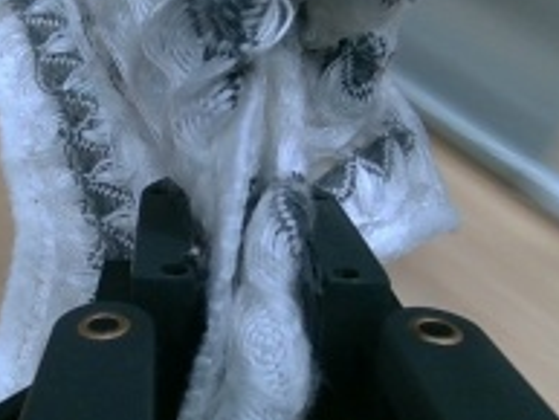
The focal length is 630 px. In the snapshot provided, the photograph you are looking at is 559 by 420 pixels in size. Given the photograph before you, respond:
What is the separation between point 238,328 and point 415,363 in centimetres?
2.3

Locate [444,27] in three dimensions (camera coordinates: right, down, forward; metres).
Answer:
(0.055, -0.062, 0.224)

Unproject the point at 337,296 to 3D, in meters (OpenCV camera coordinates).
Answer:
(0.007, 0.011, 0.079)

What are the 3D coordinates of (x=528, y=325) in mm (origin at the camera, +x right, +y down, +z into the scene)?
(63, 30, 173)

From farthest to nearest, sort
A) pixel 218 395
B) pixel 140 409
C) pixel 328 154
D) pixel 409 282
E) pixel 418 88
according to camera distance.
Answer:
pixel 418 88 → pixel 409 282 → pixel 328 154 → pixel 218 395 → pixel 140 409

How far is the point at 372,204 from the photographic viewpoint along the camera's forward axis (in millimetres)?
105

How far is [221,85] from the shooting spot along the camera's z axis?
3.43 inches

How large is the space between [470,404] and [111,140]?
0.063m

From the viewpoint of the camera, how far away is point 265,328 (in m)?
0.081

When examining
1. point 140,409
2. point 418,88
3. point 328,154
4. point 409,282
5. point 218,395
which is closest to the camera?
point 140,409

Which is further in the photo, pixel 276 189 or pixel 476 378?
pixel 276 189

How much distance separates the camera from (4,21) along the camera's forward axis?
106mm

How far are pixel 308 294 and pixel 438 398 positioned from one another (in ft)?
0.077

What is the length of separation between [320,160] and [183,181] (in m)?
0.022

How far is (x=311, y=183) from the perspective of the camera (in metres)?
0.101

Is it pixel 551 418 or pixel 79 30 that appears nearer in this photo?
pixel 551 418

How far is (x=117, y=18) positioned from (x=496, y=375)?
0.070 meters

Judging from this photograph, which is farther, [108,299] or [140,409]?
[108,299]

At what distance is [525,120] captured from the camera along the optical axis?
211mm

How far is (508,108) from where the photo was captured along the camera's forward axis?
211mm

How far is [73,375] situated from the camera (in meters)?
0.062

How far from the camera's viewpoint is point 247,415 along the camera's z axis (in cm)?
7.7

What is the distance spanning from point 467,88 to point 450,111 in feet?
0.043
